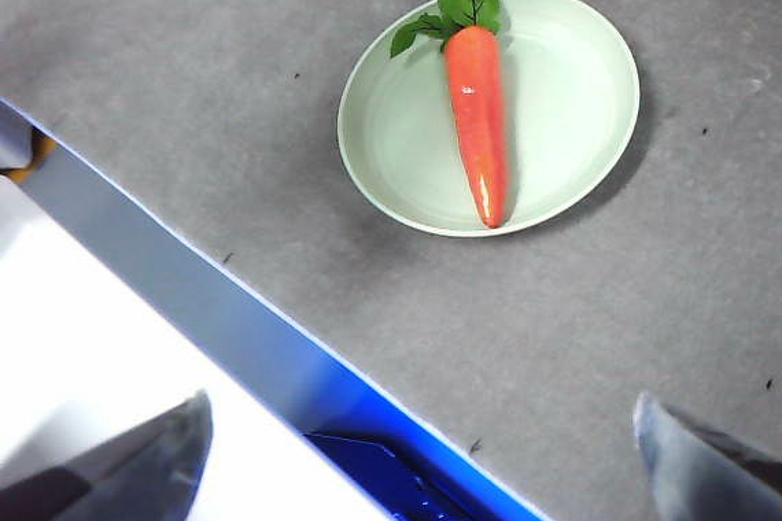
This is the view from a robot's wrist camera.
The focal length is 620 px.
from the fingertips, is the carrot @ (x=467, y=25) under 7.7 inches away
no
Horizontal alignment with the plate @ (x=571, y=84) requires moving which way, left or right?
To bring the tool in line with the plate @ (x=571, y=84), nudge it right.
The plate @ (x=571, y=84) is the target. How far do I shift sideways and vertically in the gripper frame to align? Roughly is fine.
Aligning the claw with the plate @ (x=571, y=84) in the gripper's frame takes 0.10 meters right and 0.05 meters up.
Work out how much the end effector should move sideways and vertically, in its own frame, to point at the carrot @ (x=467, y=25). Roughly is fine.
Aligning the claw with the carrot @ (x=467, y=25) in the gripper's own frame takes 0.03 meters right and 0.09 meters up.
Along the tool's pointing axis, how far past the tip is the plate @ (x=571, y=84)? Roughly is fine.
The along-axis distance from the fingertips to the plate @ (x=571, y=84) works out to 0.33 meters.
